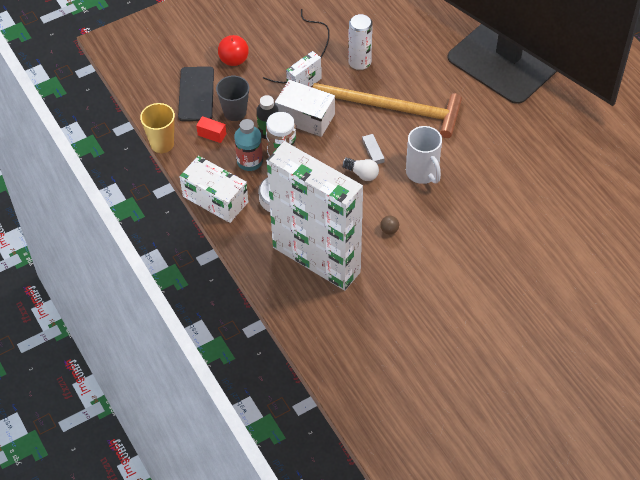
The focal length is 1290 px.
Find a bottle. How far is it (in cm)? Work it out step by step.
Location: (248, 146)
Endpoints: (235, 146), (261, 143)
Apparent span = √((261 - 235)² + (146 - 143)²) = 26 px
Real span ≈ 5.5 cm
Depth = focal length · real span / apparent span = 1290 · 5.5 / 26 = 272.9 cm
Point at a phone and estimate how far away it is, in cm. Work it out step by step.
Location: (196, 93)
Endpoints: (179, 92), (212, 94)
Apparent span = √((212 - 179)² + (94 - 92)²) = 33 px
Real span ≈ 7.5 cm
Depth = focal length · real span / apparent span = 1290 · 7.5 / 33 = 293.2 cm
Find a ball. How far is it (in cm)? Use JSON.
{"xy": [389, 225], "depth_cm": 267.9}
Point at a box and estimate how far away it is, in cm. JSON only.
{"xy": [305, 70], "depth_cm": 288.2}
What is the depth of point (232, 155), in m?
2.832
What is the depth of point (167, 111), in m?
2.800
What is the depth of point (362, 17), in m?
2.880
